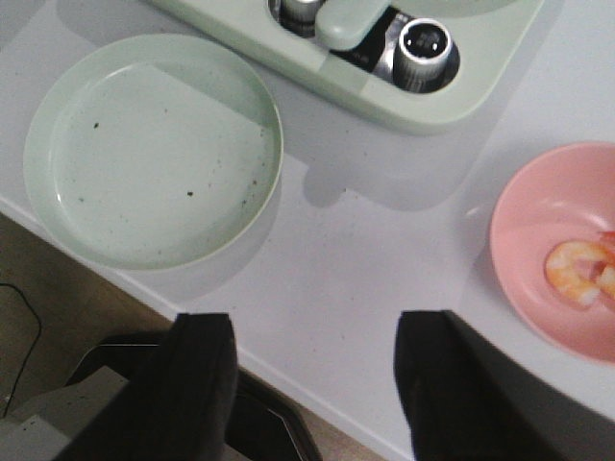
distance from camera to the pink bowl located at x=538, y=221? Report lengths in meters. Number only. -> 0.323
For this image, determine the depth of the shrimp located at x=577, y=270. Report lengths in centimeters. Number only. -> 31.2
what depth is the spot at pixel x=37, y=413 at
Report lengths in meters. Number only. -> 0.692
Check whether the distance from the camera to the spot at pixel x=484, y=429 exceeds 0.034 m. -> Yes
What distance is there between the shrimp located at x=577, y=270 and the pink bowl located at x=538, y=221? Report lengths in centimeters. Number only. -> 3.9
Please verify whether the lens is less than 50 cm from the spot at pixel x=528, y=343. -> Yes
